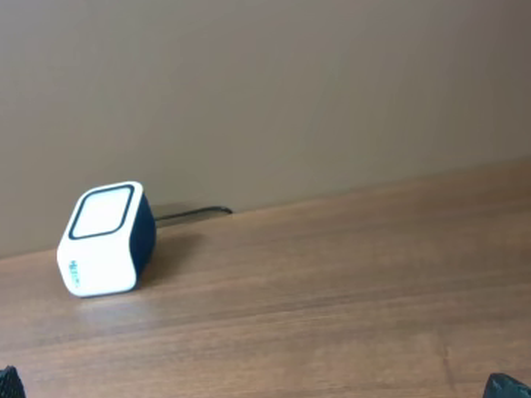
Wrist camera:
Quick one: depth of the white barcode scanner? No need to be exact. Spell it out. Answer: Fifty-one centimetres
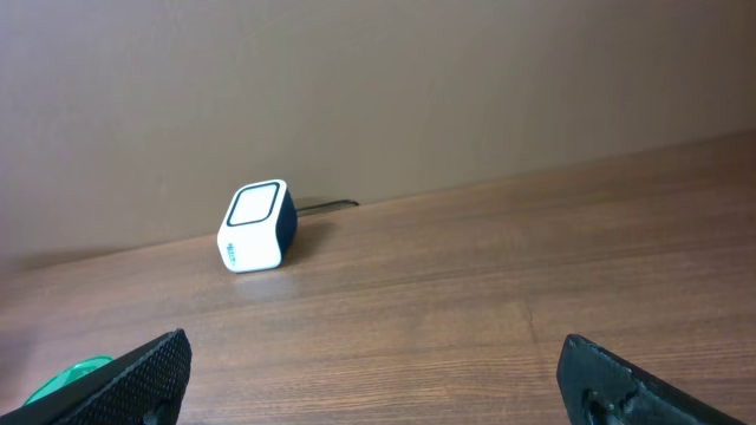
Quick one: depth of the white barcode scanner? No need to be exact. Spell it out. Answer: Fifty-one centimetres
